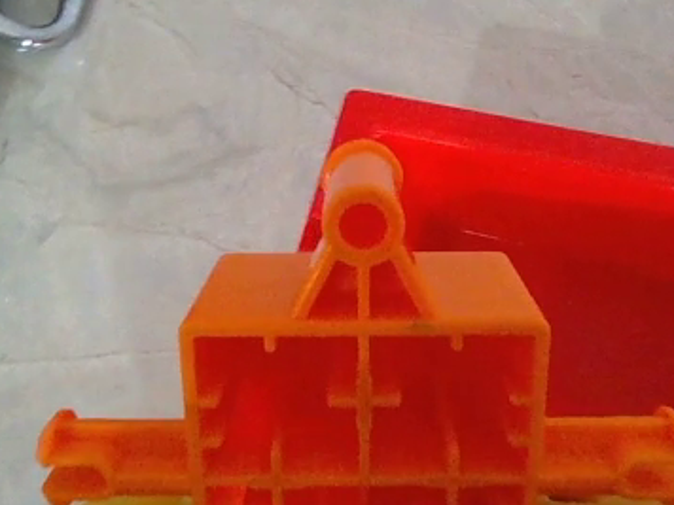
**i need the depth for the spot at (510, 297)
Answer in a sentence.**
From the lens, the spot at (510, 297) is about 2.9 inches away.

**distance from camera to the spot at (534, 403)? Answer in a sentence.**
The camera's distance to the spot at (534, 403) comes out to 2.7 inches.

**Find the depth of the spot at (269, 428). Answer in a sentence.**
In camera coordinates, the spot at (269, 428) has a depth of 2.9 inches.

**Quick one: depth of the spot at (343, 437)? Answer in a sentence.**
The estimated depth of the spot at (343, 437) from the camera is 2.9 inches.

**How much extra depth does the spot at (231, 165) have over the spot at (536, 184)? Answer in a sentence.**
The distance from the camera to the spot at (231, 165) minus the distance to the spot at (536, 184) comes out to 3.9 inches.

